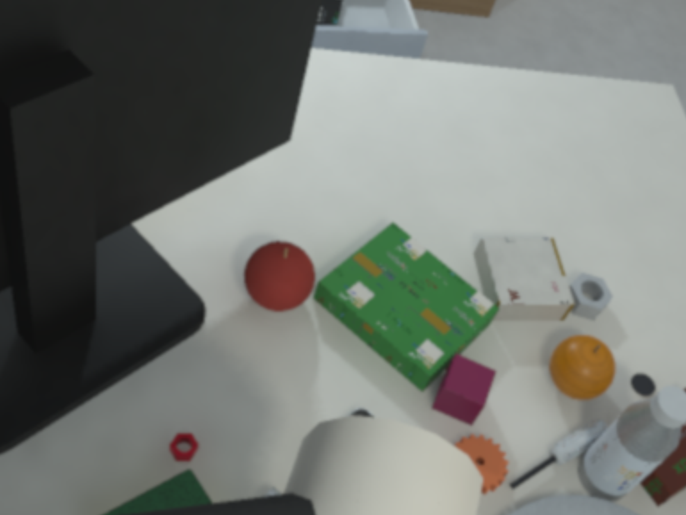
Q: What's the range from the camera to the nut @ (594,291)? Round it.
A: 93 centimeters.
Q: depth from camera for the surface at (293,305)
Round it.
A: 82 centimeters.
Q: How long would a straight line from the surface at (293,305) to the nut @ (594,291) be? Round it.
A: 31 centimeters.
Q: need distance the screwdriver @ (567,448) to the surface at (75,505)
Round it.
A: 40 centimeters.
